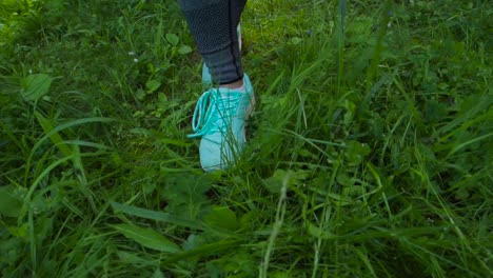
- approx. length of the broad green leaf at (x=154, y=215): 0.17 m
